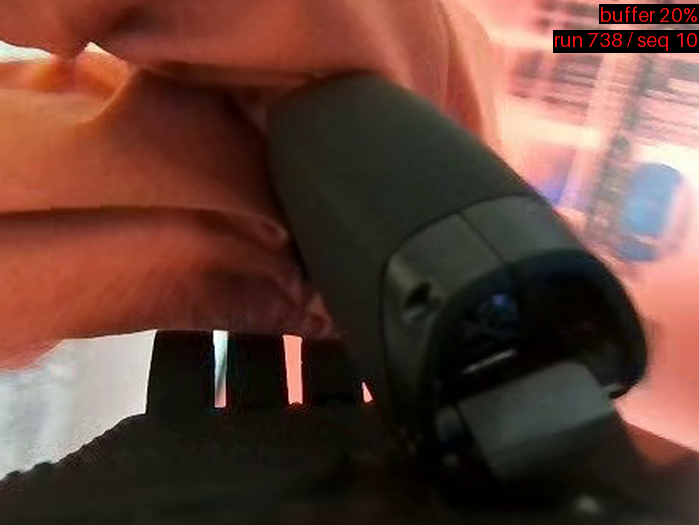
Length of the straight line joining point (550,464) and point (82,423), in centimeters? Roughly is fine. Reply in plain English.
159 cm or so.

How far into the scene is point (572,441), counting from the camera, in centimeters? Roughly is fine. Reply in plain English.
Somewhere near 5 cm.

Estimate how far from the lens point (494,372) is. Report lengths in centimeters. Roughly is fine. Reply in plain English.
About 6 cm from the camera.

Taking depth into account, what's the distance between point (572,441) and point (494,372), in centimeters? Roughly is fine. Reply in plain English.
Approximately 1 cm.

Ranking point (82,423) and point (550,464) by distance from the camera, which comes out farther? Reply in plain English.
The more distant is point (82,423).

